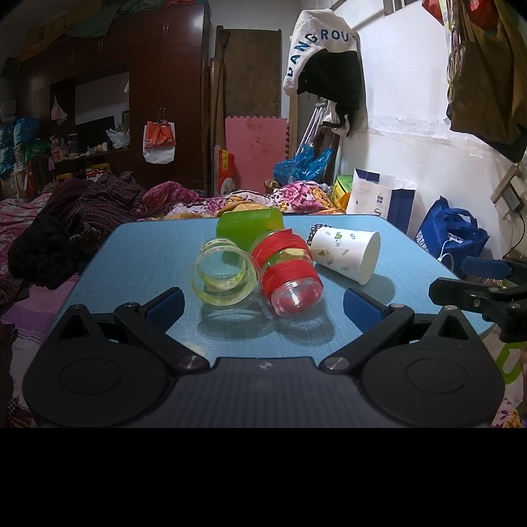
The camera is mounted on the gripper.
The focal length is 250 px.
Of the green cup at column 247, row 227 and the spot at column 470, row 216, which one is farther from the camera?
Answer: the spot at column 470, row 216
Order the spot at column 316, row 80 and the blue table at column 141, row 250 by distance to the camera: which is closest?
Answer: the blue table at column 141, row 250
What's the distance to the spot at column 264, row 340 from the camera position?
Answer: 0.219 m
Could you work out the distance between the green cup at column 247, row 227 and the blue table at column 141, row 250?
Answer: 0.173 m
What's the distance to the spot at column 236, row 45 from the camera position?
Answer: 2.216 m
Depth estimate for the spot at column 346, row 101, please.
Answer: 1.185 m
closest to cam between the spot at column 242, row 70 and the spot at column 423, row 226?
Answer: the spot at column 423, row 226
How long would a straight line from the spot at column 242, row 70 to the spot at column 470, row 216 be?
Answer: 2.734 m
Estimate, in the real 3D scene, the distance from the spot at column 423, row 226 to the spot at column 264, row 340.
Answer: 0.718 m
